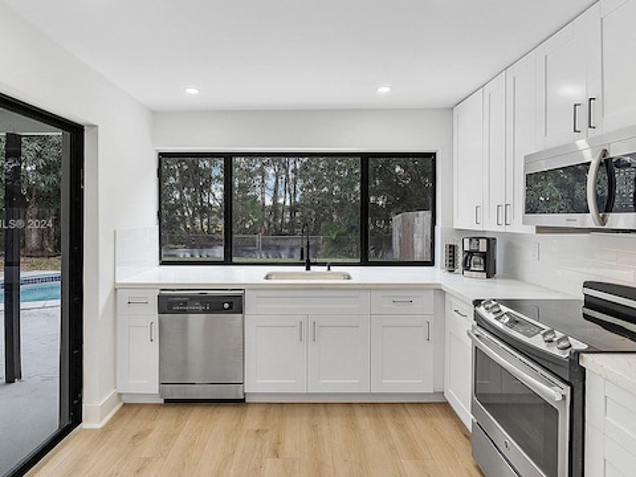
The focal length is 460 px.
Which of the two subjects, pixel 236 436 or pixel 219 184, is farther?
pixel 219 184

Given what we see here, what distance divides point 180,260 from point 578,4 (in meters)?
3.52

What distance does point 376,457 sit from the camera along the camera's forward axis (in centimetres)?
265

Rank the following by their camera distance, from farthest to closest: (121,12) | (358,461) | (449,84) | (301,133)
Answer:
1. (301,133)
2. (449,84)
3. (358,461)
4. (121,12)

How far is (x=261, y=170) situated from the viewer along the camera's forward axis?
13.9 feet

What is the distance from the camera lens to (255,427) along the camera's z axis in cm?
302

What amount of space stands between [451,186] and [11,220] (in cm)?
322

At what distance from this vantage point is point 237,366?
330 centimetres

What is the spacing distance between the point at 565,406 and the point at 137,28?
2.48m

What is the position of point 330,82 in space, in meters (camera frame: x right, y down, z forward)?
(0.09, -1.07, 3.11)

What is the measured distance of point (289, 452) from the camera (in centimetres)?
270

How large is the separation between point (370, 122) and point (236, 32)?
74.4 inches

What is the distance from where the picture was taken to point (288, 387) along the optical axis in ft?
10.9

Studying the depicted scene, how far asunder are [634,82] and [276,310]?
243 centimetres

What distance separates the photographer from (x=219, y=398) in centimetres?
332

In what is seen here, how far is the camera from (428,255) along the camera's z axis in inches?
166

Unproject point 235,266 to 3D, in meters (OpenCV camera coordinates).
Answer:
(-0.77, 0.26, 4.20)

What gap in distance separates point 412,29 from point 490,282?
1.84 meters

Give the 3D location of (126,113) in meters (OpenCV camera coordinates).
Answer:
(-1.44, -0.94, 3.37)

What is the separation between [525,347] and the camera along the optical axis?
1923 millimetres

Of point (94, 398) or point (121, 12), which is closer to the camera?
point (121, 12)

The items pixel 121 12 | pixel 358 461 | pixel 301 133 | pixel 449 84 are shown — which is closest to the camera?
pixel 121 12

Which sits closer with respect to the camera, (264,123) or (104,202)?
(104,202)
